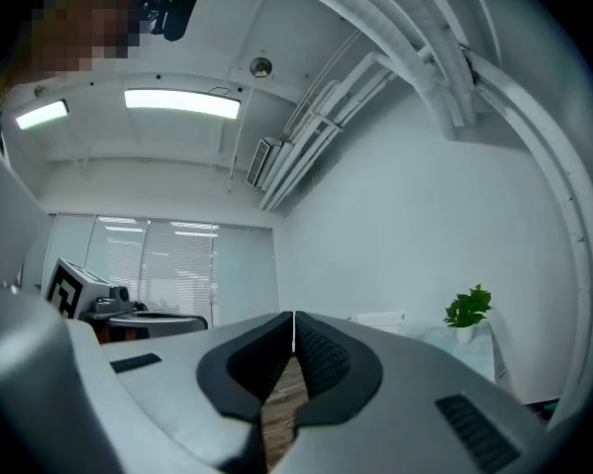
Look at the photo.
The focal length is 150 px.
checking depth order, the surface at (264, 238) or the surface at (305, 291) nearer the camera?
Pretty sure it's the surface at (305, 291).
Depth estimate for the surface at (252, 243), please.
Depth: 2.57 m.
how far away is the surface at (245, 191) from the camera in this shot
Its depth is about 2.80 m.
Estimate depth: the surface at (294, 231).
Its depth is about 2.64 m.
